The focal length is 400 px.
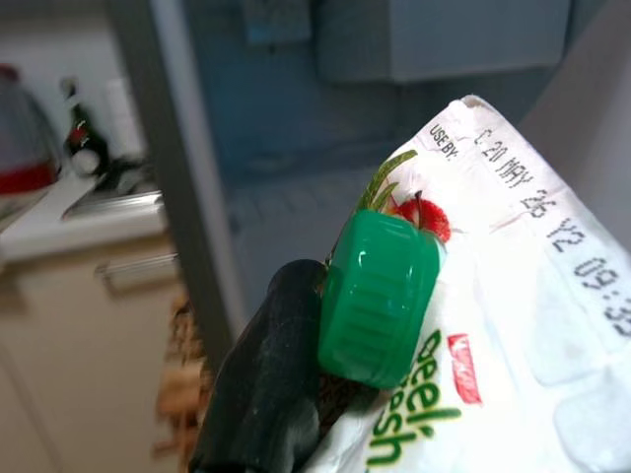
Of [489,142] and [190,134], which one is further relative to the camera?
[190,134]

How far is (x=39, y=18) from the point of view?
88.5 cm

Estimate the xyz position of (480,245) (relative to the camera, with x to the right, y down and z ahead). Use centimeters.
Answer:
(2.6, 0.2, 6.6)

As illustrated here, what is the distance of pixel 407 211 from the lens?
2.89 inches

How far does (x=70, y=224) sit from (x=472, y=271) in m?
0.749

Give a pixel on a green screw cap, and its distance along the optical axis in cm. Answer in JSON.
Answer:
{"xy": [380, 297], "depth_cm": 5.9}

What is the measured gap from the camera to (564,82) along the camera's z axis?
0.384 m

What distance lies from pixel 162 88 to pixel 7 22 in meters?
0.981

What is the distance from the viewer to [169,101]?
0.215 metres

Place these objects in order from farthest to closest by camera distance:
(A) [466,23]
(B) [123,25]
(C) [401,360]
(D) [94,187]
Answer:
1. (D) [94,187]
2. (A) [466,23]
3. (B) [123,25]
4. (C) [401,360]

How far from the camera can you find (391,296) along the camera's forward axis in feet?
0.195

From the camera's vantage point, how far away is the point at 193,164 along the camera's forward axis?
0.761ft

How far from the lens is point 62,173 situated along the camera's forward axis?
99.3cm

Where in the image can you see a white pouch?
(492, 324)

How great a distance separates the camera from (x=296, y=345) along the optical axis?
6.1 centimetres

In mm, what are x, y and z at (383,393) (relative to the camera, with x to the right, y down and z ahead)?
(10, 25, 63)

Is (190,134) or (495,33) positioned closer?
(190,134)

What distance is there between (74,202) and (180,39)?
0.743 meters

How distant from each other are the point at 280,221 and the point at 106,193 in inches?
22.10
